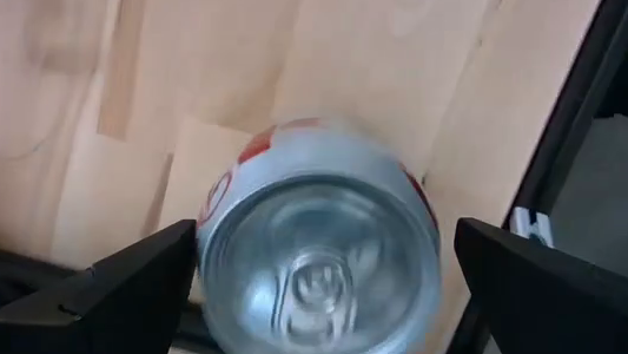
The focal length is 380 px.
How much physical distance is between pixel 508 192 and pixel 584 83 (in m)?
0.07

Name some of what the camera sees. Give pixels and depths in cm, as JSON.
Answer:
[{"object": "can", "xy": [318, 268], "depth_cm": 9.0}]

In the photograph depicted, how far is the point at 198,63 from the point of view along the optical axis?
18.7 cm

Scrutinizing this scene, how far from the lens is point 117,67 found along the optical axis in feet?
0.61

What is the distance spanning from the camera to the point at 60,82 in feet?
0.61

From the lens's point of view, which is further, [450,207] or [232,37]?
[450,207]

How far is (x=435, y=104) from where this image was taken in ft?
0.65

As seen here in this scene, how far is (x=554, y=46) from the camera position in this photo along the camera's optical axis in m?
0.20

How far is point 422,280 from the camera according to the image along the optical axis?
92 millimetres

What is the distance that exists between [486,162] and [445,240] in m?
0.05

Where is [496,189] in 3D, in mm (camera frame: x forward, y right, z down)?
(212, 99, 7)

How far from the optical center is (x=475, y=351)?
227 mm

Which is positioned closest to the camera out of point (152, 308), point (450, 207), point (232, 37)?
point (152, 308)

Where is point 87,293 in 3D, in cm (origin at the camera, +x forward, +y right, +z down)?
(6.2, -3.8, 1.9)

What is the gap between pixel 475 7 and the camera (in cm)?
18.9

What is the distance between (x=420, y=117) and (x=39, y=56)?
195 mm

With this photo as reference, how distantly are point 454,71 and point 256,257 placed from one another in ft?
0.50

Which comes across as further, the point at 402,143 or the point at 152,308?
the point at 402,143
